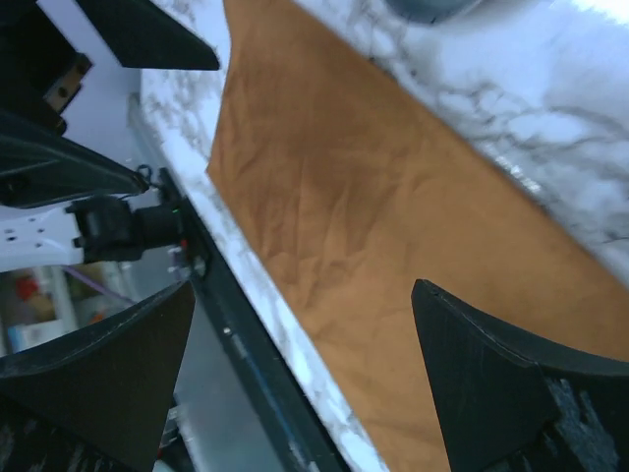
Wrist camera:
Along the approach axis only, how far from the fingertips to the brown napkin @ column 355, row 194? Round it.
5 inches forward.
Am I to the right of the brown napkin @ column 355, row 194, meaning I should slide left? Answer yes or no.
No.
